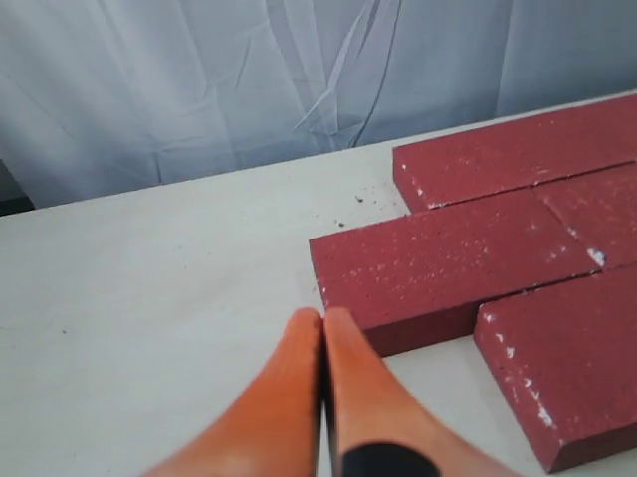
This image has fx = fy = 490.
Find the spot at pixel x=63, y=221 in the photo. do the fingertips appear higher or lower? lower
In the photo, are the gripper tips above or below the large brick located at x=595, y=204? below
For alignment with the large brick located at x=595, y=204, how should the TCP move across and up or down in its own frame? right 26.8 cm / down 8.5 cm
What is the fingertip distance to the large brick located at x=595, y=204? 45.0 cm
